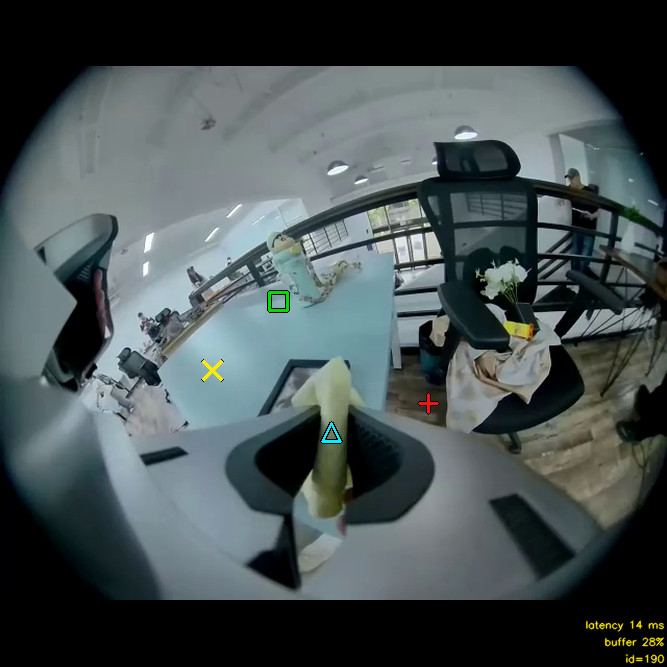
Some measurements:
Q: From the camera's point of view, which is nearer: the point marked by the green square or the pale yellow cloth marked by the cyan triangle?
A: the pale yellow cloth marked by the cyan triangle
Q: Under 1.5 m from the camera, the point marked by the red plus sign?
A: yes
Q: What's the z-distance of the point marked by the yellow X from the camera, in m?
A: ~0.373 m
